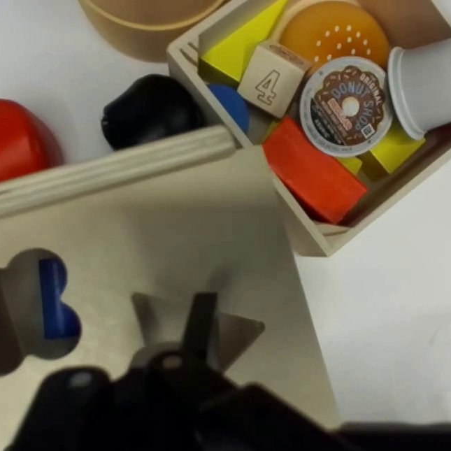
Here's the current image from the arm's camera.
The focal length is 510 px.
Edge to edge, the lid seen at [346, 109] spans 4.5 cm.
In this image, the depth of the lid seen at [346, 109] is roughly 26.2 cm.
